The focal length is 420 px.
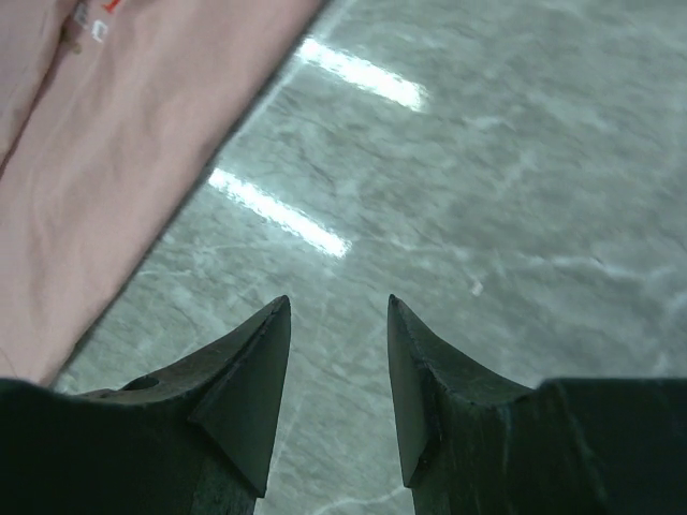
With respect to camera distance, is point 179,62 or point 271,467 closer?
point 179,62

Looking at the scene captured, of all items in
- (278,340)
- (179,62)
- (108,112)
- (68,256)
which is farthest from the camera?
(68,256)

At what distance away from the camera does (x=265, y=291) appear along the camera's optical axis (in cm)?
26.3

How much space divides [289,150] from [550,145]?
13.7 centimetres

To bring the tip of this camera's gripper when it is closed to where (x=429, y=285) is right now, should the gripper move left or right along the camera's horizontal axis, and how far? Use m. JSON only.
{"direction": "right", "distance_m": 0.047}

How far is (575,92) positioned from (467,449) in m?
0.190

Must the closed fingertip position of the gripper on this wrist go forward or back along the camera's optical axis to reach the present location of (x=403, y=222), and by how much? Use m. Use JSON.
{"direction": "forward", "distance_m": 0.078}

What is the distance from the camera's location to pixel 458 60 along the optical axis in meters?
0.204

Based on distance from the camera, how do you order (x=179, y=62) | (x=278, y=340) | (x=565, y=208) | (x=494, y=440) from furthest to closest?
(x=179, y=62) → (x=565, y=208) → (x=278, y=340) → (x=494, y=440)

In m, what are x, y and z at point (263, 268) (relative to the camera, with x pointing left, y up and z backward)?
(0.054, -0.008, -0.261)

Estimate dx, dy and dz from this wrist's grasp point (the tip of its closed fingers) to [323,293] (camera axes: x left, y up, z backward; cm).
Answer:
(1.1, -0.4, -10.1)

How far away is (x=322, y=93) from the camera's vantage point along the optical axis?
0.752 feet

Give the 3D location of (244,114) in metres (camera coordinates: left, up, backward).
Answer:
(0.063, 0.082, -0.246)

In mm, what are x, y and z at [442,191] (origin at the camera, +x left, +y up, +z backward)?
(-47, 33, -218)

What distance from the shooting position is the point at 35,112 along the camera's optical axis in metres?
0.299

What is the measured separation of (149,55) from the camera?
0.253m

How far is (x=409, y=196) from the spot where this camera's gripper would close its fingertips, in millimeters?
96

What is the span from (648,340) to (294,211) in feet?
0.632

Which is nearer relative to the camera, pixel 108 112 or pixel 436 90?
pixel 436 90

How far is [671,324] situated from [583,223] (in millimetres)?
61

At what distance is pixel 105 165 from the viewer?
11.28 inches

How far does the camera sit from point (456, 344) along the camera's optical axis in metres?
0.229

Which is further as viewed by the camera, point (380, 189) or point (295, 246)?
point (295, 246)

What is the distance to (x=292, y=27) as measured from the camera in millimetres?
221

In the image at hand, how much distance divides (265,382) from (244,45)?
195mm

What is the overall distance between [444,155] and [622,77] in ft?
0.271

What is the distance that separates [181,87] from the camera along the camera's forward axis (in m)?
0.250
